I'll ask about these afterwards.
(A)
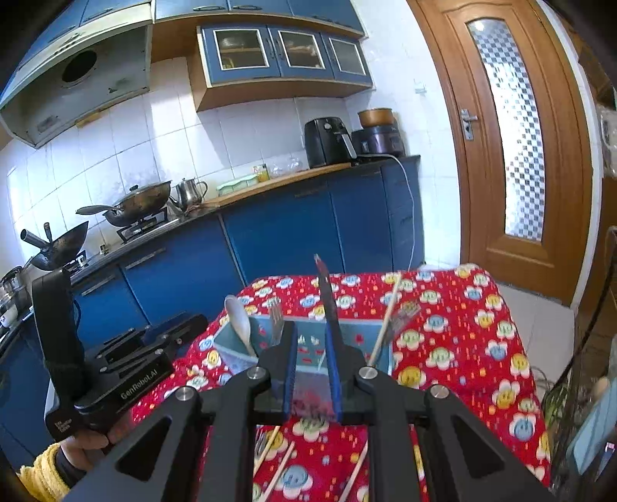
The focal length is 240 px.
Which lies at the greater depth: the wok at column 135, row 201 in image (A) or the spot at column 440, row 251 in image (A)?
spot at column 440, row 251 in image (A)
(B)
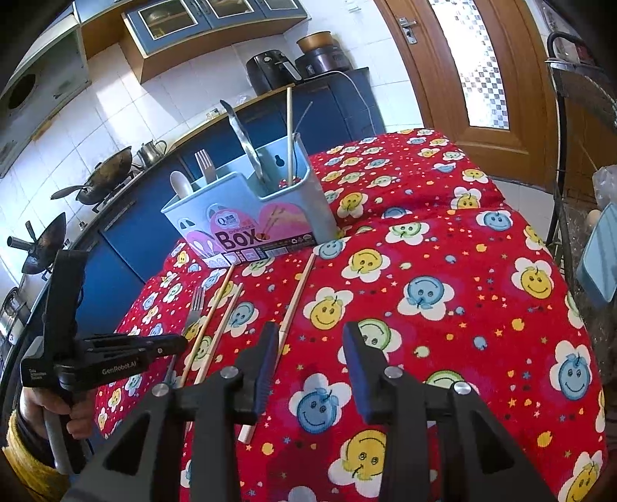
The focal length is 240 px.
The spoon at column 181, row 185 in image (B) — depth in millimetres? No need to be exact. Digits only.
275
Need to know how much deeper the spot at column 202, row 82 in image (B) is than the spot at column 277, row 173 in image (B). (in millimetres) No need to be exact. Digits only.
705
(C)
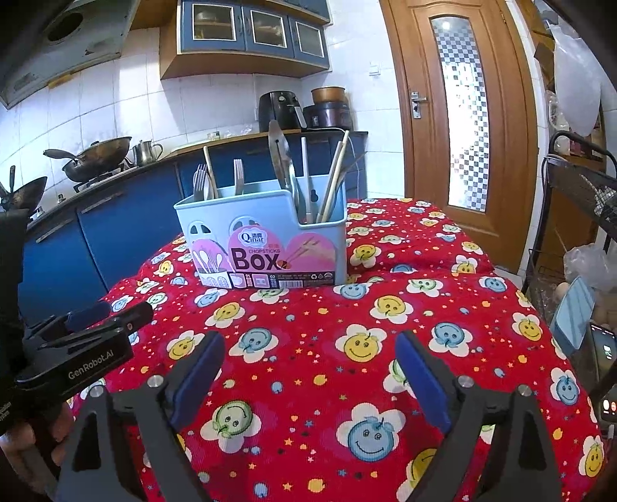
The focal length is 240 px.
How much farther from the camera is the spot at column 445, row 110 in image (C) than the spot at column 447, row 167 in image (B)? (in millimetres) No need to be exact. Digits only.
737
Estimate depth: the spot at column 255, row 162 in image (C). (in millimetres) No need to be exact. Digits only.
882
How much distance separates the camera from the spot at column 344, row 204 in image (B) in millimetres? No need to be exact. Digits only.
279
